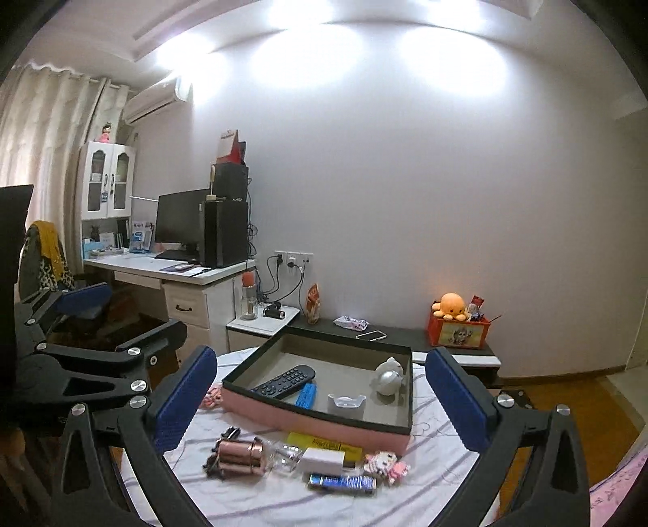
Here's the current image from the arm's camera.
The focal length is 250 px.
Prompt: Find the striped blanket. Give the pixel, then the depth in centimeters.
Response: No striped blanket in this image

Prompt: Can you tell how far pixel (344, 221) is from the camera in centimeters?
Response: 135.8 cm

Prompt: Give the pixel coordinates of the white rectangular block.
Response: (322, 458)

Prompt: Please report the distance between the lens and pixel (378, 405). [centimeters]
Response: 36.1 cm

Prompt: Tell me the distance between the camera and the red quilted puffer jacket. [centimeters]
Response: Not in this picture

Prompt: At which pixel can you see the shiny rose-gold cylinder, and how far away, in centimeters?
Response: (239, 453), 22.2 cm

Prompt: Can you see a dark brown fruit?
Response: No

